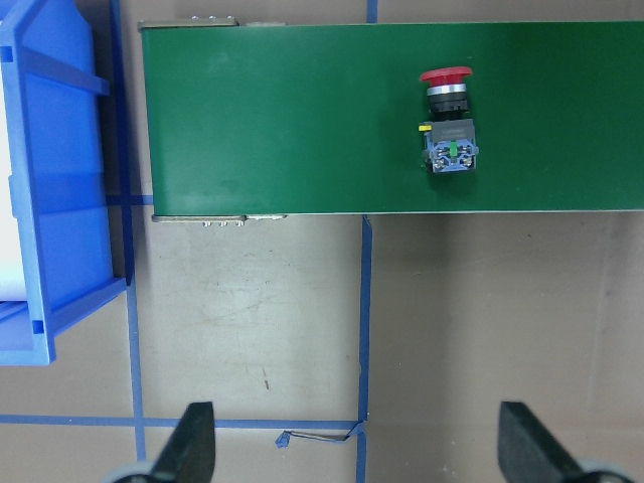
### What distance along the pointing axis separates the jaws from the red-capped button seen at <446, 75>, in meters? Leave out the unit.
0.225

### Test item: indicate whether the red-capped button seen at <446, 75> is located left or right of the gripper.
right

